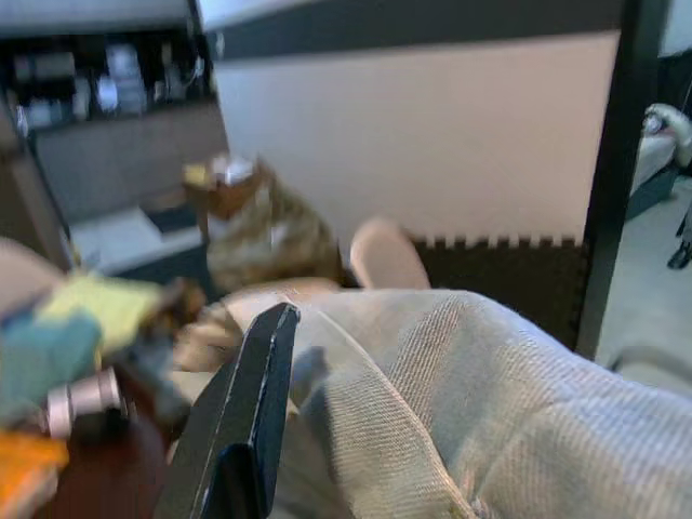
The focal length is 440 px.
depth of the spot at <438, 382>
around 10.0 cm
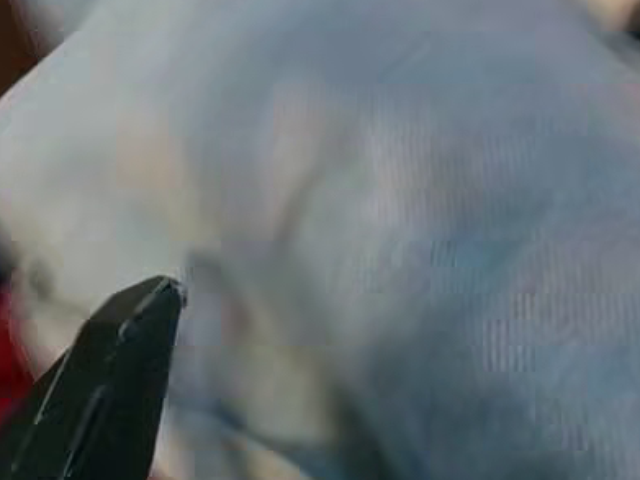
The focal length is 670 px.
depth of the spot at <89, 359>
around 8.6 cm
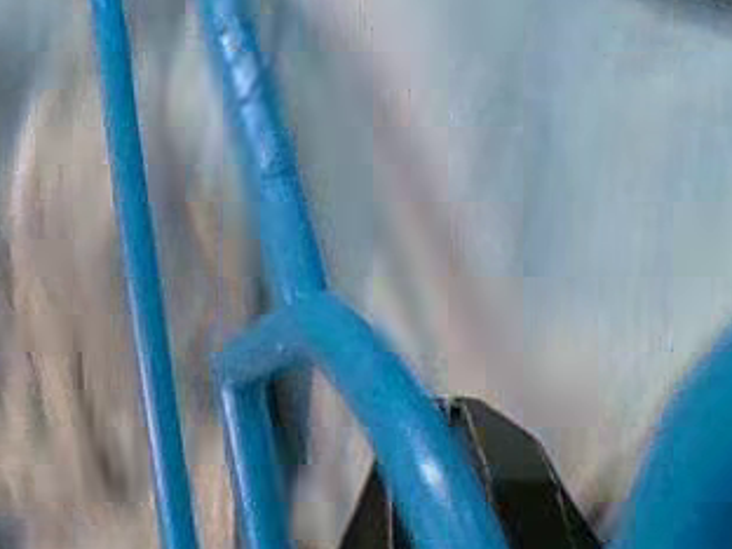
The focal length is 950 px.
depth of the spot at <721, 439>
around 5.3 cm
